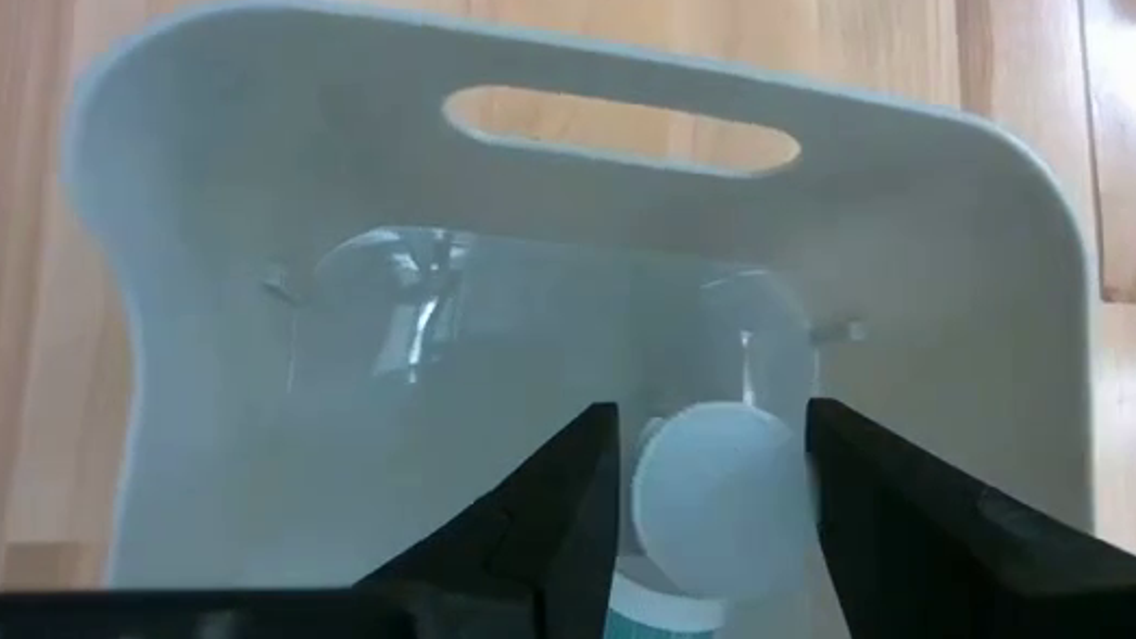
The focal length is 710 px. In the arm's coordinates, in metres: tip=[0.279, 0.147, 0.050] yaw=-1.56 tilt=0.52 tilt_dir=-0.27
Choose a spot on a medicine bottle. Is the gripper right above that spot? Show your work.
Medicine bottle: pixel (717, 498)
Going straight down, the gripper lands at: (731, 437)
Error right in the image ≈ -0.004 m
Error up in the image ≈ -0.008 m
Image right, in the arm's axes = (cos(yaw), sin(yaw)) = (cos(-1.56), sin(-1.56)) = (0.011, -1.000)
Image up, in the arm's axes = (-sin(yaw), cos(yaw)) = (1.000, 0.011)
Move = error right · image right + error up · image up = -0.004 · (0.011, -1.000) + (-0.008) · (1.000, 0.011) = (-0.008, 0.004) m
New position = tip + move = (0.279, 0.147) + (-0.008, 0.004) = (0.271, 0.151) m
Distance to move = √((-0.008)² + 0.004²) = 0.009 m
Lined up (within 0.02 m)? 0.009 < 0.02, so yes
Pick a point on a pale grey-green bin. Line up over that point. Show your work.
Pale grey-green bin: pixel (231, 170)
Going straight down, the gripper lands at: (731, 437)
Error right in the image ≈ -0.076 m
Error up in the image ≈ 0.039 m
Image right, in the arm's axes = (cos(yaw), sin(yaw)) = (cos(-1.56), sin(-1.56)) = (0.011, -1.000)
Image up, in the arm's axes = (-sin(yaw), cos(yaw)) = (1.000, 0.011)
Move = error right · image right + error up · image up = -0.076 · (0.011, -1.000) + 0.039 · (1.000, 0.011) = (0.038, 0.076) m
New position = tip + move = (0.279, 0.147) + (0.038, 0.076) = (0.317, 0.223) m
Distance to move = √(0.038² + 0.076²) = 0.085 m
Already lined up (within 0.02 m)? 0.085 ≥ 0.02, so no
